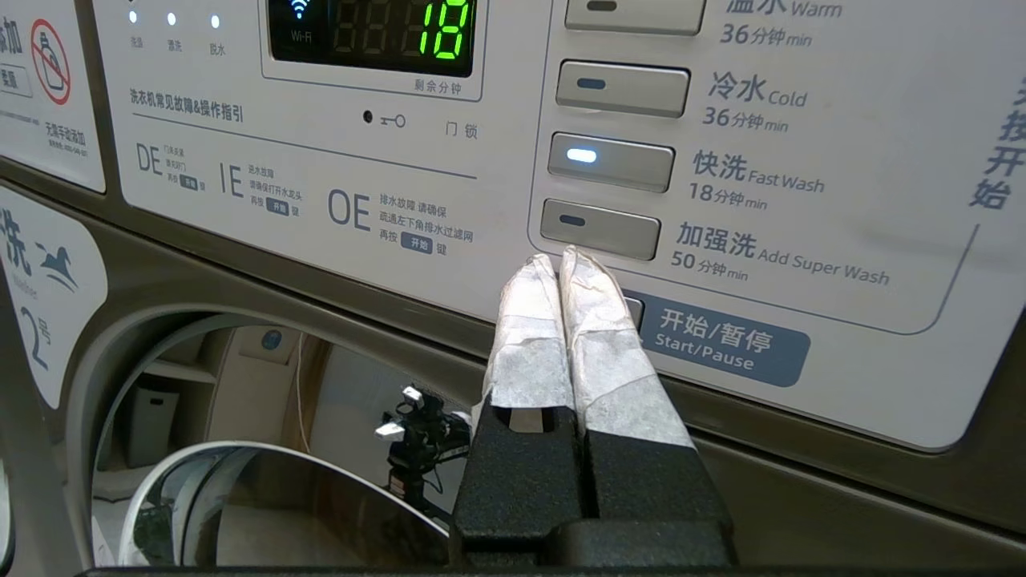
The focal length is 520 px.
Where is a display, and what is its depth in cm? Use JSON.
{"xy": [386, 34], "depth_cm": 15.6}
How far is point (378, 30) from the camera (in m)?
0.157
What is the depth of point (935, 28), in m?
0.105
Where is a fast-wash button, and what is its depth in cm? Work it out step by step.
Pixel: (621, 233)
Endpoints: (542, 218), (657, 240)
Apparent span = √((657 − 542)² + (240 − 218)²) = 117 px
Physical span ≈ 3.3 cm
Distance from the camera = focal length × physical span ÷ apparent span = 520 × 3.3 ÷ 117 = 14.7 cm
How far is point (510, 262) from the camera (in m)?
0.160
